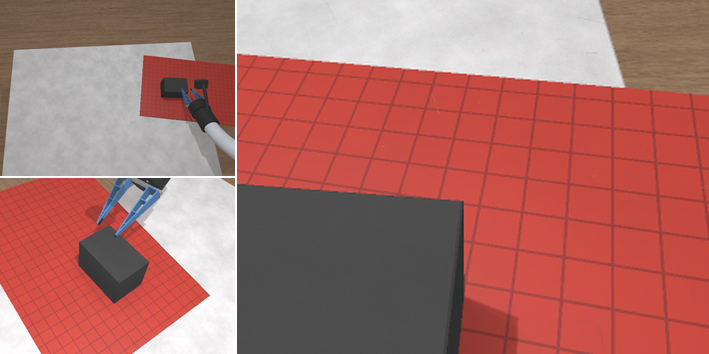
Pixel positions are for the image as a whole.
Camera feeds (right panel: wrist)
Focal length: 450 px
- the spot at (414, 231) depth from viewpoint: 13.6 cm.
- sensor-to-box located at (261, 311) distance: 11.9 cm.
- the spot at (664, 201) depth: 24.0 cm.
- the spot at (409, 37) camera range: 32.6 cm.
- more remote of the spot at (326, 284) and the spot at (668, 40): The spot at (668, 40).
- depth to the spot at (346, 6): 35.0 cm.
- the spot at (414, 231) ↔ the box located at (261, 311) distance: 4.9 cm.
